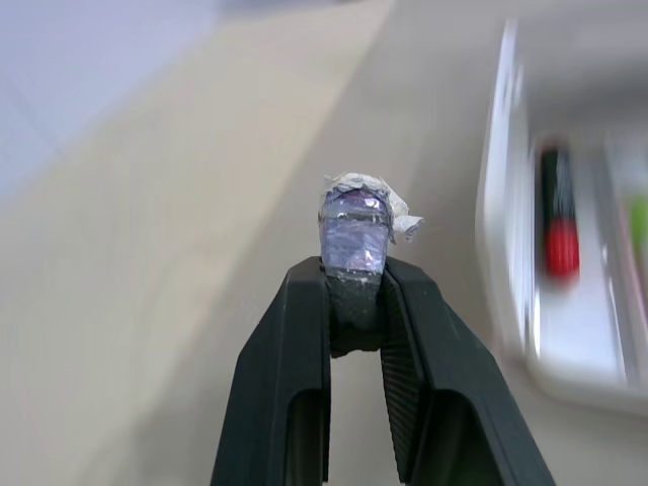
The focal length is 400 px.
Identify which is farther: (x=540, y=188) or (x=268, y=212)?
(x=268, y=212)

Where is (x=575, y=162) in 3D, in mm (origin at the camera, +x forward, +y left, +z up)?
(239, -154, 50)

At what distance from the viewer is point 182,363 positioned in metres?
0.237

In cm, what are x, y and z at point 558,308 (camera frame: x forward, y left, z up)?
(18.5, -11.1, -3.0)

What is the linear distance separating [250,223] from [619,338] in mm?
244

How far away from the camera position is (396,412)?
72mm

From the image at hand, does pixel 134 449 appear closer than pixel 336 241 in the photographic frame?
No

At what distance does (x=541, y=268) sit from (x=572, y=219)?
0.107ft

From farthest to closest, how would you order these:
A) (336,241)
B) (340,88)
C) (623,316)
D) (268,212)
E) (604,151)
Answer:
(340,88)
(268,212)
(604,151)
(623,316)
(336,241)

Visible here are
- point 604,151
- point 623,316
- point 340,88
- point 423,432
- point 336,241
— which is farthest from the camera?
point 340,88

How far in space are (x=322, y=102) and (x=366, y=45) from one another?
13.6 centimetres

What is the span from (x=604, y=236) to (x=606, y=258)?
0.015m

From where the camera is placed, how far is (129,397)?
232mm

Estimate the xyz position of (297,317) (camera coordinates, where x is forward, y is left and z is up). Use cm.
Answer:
(6.9, 0.5, -1.3)

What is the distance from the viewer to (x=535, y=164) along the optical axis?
24.0 cm

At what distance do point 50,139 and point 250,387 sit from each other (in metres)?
0.557

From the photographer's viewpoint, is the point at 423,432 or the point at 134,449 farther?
the point at 134,449

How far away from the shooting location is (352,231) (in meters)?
0.089

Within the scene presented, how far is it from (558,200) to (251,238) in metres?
0.202

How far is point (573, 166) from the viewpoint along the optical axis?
23.7 cm

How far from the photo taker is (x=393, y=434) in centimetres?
7.5

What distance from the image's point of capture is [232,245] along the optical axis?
0.299 meters

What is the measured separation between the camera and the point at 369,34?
512mm
